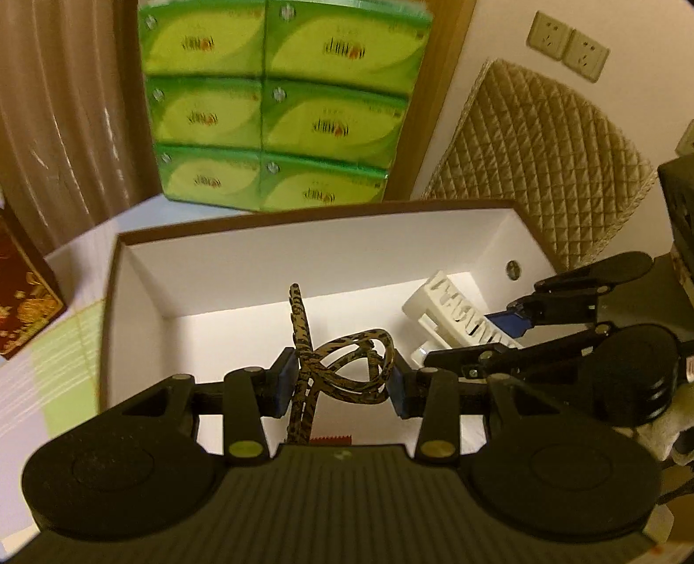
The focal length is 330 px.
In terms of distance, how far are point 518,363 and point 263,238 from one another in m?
0.183

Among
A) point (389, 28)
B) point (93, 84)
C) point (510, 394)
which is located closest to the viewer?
point (510, 394)

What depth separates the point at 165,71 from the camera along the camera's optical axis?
0.754 feet

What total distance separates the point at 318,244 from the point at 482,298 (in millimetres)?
198

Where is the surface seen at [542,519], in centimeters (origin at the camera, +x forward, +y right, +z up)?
(3.7, 3.3, -4.0)

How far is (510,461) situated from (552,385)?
3.56 inches

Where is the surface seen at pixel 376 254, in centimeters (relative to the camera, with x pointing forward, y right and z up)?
(28.9, 2.6, 2.4)

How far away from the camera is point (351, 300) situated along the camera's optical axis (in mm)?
324

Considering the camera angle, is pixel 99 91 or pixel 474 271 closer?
pixel 474 271

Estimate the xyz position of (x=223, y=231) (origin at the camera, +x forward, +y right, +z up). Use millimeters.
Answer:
(212, -84, 34)

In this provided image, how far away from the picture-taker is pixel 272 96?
0.843 feet

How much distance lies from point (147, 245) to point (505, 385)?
0.734 feet

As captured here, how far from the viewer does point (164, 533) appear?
0.035 m

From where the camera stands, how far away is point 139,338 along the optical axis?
20.7 centimetres

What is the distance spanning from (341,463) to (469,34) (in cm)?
82.0

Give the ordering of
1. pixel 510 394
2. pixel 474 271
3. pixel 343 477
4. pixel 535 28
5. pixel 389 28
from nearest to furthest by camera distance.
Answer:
pixel 343 477, pixel 510 394, pixel 389 28, pixel 474 271, pixel 535 28

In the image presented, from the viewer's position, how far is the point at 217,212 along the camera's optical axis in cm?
36.1

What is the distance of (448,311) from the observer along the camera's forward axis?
18.4 centimetres

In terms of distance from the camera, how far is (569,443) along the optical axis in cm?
5.4

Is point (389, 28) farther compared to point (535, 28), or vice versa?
point (535, 28)

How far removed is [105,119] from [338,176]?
1046mm

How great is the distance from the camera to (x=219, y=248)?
8.80 inches

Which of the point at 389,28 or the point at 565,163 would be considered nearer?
the point at 389,28
